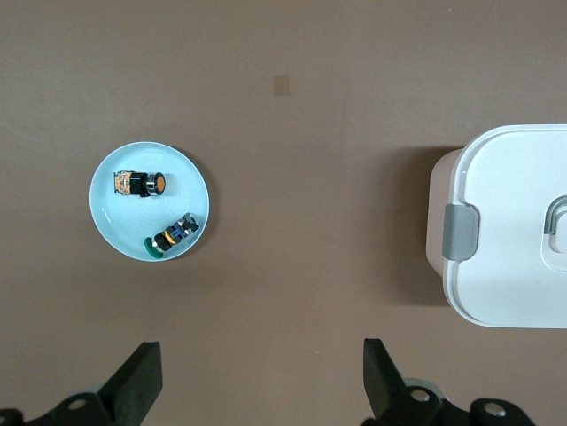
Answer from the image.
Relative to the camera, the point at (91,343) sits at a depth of 58.1 centimeters.
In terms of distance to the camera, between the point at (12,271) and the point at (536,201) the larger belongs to the point at (12,271).
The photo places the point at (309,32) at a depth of 50.0 centimeters.
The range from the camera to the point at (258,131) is 52.3 centimeters.
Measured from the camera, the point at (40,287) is 56.7 centimeters away.
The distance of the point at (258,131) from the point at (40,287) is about 44.4 centimeters.
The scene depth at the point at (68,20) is 50.4 centimeters.
